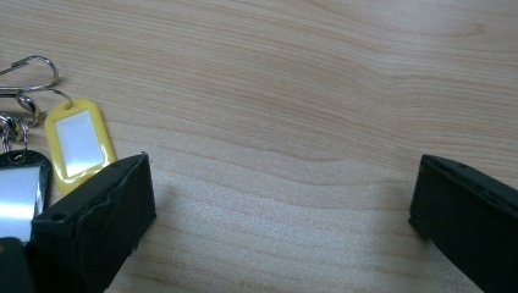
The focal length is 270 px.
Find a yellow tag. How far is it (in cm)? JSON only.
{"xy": [78, 143], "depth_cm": 10.6}
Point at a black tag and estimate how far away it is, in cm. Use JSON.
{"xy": [21, 193], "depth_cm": 9.6}
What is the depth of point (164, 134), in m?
0.110
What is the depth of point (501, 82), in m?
0.126
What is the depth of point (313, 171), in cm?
10.4
